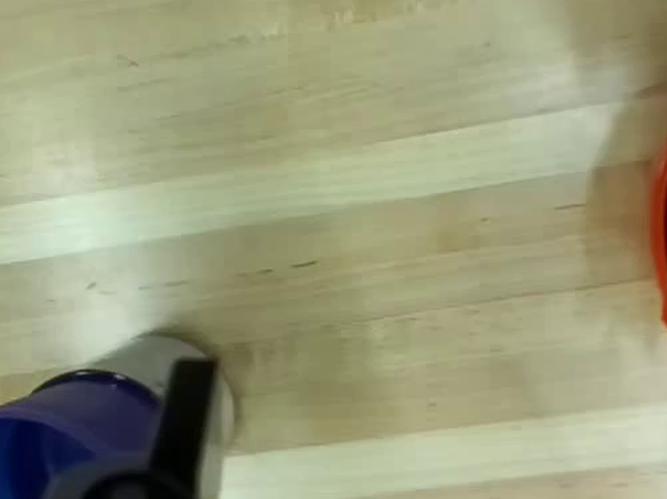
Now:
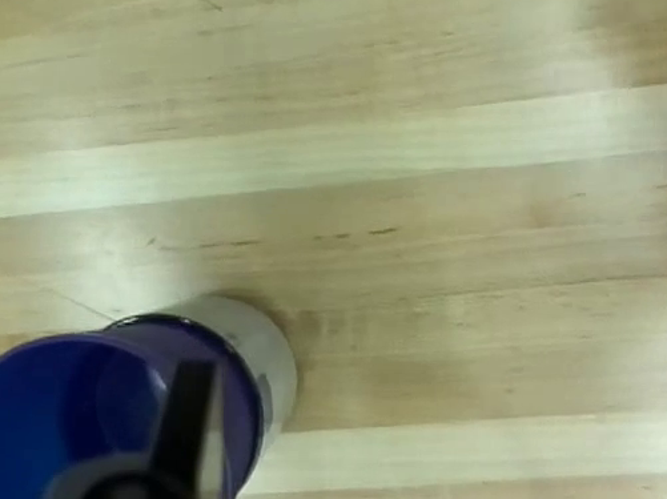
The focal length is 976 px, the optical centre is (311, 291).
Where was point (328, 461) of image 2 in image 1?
[270, 480]
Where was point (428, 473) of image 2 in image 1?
[363, 485]
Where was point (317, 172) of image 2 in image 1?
[239, 213]
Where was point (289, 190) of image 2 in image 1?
[215, 231]
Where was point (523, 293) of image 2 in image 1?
[439, 314]
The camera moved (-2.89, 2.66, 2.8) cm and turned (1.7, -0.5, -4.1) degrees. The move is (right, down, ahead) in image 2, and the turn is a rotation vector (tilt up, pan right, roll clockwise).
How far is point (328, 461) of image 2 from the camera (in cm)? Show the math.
Same point in image 1: (270, 480)
Lens distortion: small
Corrected for the turn = (270, 480) rotated by (-1.7, 0.5, 4.1) degrees = (264, 507)
Disparity in x = 264 - 328 = -64 px
Pixels from centre = 264 - 311 = -47 px
Depth = (focal length · move right - pixels from centre · move ahead) / disparity = (976 · (-2.89) - (-47) · 2.8) / (-64) = (-2820.64 - (-131.6)) / (-64) = -2689.04 / (-64) = 42.0 cm
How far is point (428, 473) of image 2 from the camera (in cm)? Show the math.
Same point in image 1: (363, 485)
Lens distortion: small
Corrected for the turn = (363, 485) rotated by (-1.7, 0.5, 4.1) degrees = (357, 519)
Disparity in x = 357 - 428 = -71 px
Pixels from centre = 357 - 311 = 46 px
Depth = (focal length · move right - pixels from centre · move ahead) / disparity = (976 · (-2.89) - 46 · 2.8) / (-71) = (-2820.64 - 128.8) / (-71) = -2949.44 / (-71) = 41.5 cm
